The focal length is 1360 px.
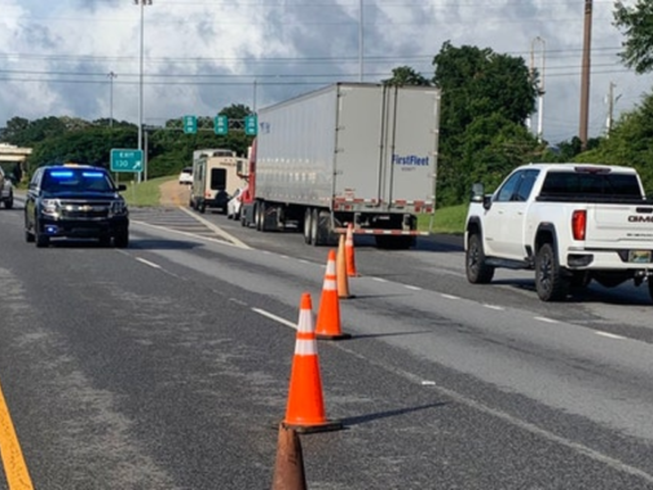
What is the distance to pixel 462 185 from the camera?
247 ft

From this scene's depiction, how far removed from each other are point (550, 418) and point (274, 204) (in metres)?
33.7

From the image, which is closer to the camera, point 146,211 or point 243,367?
point 243,367

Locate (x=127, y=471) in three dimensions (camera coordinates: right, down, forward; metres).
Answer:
(-1.17, 1.33, 7.99)

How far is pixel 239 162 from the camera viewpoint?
58493mm

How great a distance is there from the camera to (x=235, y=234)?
42370 mm

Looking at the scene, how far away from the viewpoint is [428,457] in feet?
27.7

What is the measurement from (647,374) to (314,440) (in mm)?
4520

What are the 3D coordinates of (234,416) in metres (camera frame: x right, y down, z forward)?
(-0.66, 1.23, 9.77)

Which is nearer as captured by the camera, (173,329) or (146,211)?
(173,329)

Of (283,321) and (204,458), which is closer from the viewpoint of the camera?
(204,458)

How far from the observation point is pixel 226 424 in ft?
31.0

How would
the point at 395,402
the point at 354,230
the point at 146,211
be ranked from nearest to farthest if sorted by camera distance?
the point at 395,402, the point at 354,230, the point at 146,211

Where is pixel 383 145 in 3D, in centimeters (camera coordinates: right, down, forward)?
(140, -245, 3335)

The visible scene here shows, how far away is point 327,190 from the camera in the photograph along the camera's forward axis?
3401 centimetres

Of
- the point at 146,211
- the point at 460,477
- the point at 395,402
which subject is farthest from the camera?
the point at 146,211

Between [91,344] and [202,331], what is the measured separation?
5.41ft

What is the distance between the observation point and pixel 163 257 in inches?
1120

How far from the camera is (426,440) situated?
8.98 metres

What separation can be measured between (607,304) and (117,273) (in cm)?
863

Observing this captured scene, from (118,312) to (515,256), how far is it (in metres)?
6.78

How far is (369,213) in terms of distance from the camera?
34.1m

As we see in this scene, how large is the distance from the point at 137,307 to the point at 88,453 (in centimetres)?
945
